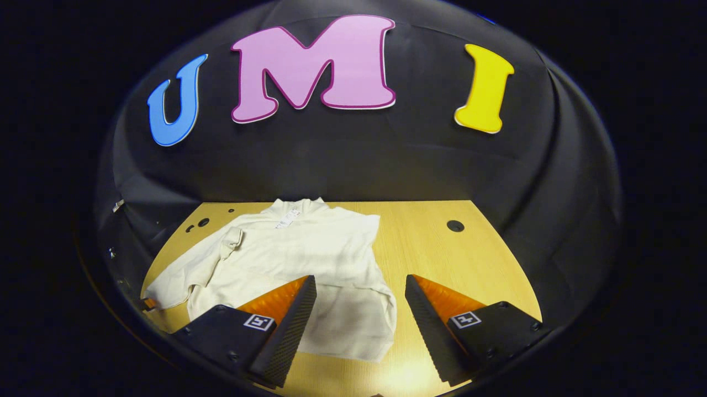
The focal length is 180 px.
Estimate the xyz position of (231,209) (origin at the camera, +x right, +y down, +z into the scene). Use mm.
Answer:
(-432, 27, 515)

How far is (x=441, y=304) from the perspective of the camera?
0.085 meters

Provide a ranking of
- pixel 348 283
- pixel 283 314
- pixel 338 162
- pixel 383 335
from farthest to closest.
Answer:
pixel 338 162 > pixel 348 283 > pixel 383 335 > pixel 283 314

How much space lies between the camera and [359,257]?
373 mm

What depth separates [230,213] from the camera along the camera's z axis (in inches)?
19.73

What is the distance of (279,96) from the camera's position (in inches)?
11.42

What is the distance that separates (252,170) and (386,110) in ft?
1.315

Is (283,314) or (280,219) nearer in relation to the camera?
(283,314)

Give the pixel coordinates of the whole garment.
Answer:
(298, 259)

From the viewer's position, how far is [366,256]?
0.375m

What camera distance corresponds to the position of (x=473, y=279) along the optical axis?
0.302m

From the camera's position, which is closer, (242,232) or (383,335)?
(383,335)

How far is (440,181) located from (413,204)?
0.410 feet

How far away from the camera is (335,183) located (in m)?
0.507

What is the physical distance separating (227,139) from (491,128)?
72.9cm

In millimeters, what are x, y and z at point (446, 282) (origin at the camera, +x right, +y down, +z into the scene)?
(196, 193, 305)

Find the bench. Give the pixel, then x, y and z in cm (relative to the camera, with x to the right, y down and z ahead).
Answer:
(442, 259), at (20.7, 15.2, 36.3)

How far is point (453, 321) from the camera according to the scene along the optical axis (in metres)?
0.060

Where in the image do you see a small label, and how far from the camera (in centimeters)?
(287, 219), 48.2 centimeters

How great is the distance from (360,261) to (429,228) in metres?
0.232
